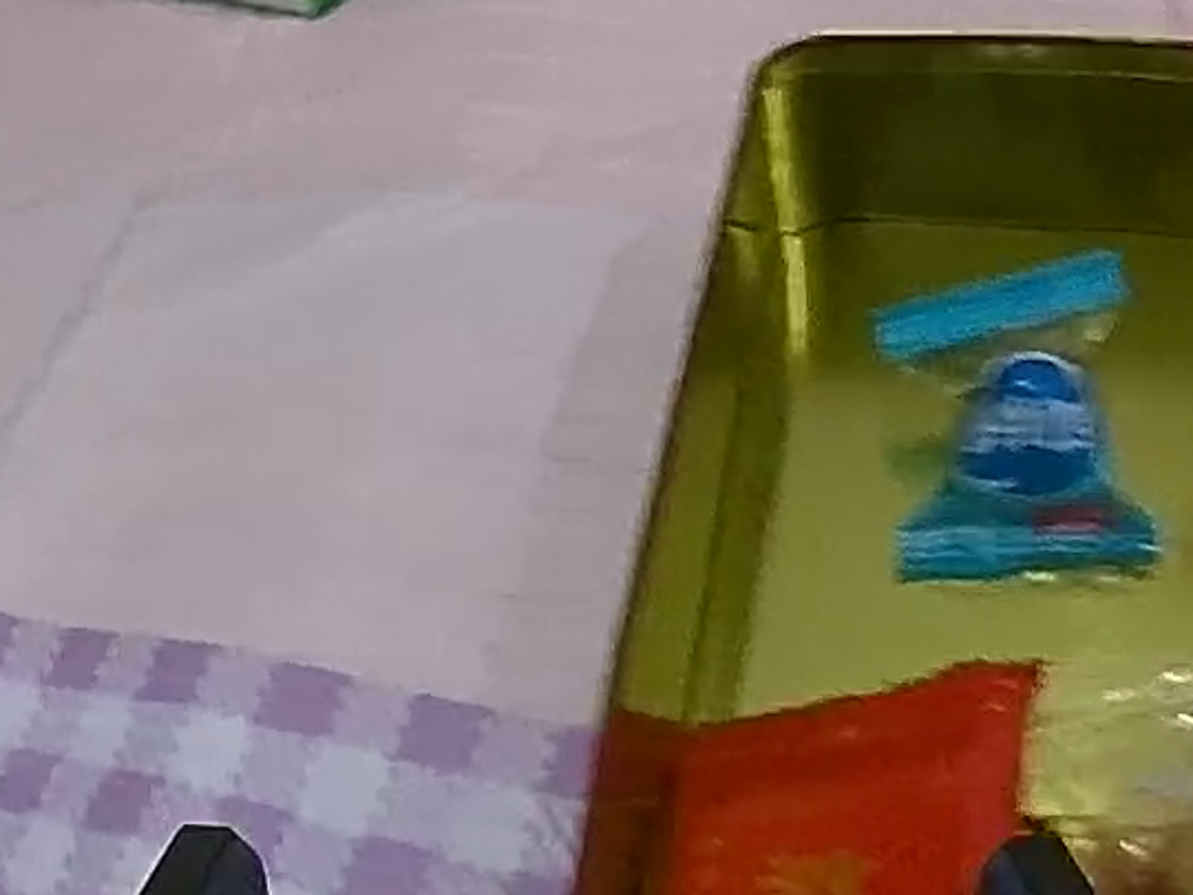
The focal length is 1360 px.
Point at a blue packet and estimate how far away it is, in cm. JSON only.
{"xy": [1030, 500], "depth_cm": 21.7}
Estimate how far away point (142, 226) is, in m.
0.32
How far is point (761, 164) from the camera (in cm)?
24.0
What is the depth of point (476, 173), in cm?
31.1
